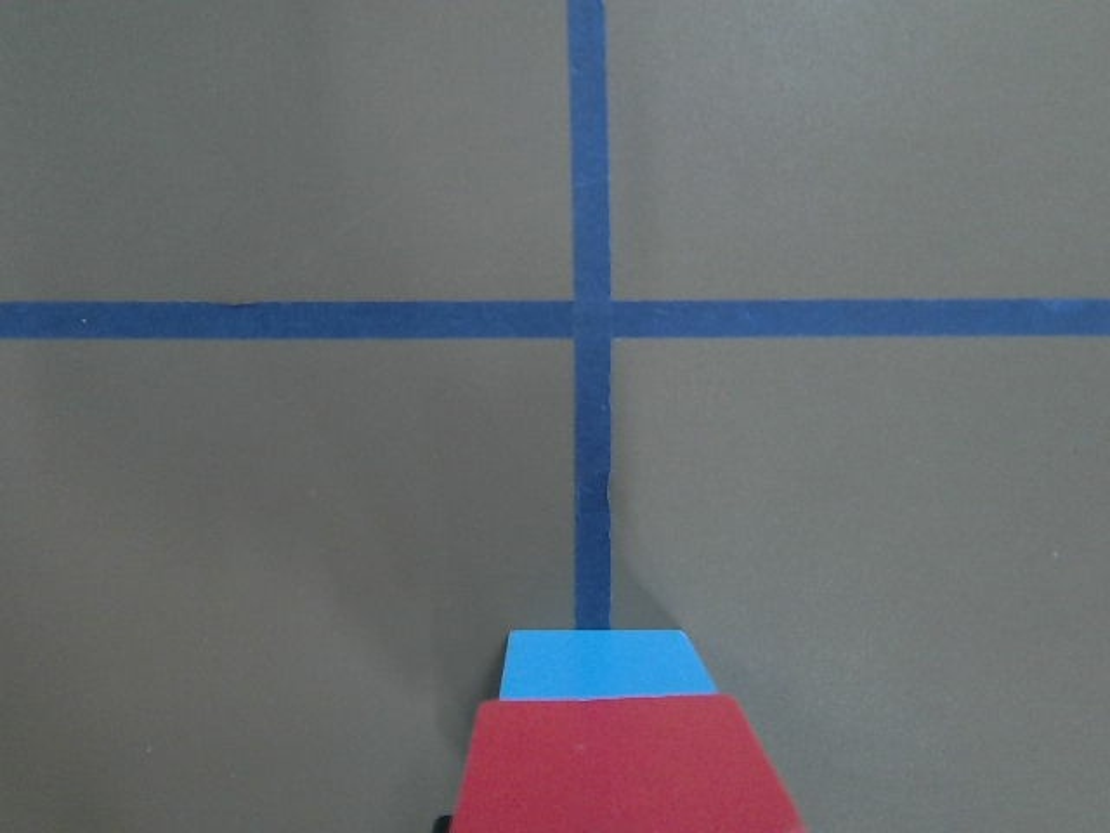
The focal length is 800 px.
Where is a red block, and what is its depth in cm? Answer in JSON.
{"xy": [625, 764], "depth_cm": 13.7}
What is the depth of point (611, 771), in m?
0.136
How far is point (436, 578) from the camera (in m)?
0.221
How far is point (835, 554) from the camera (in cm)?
22.1
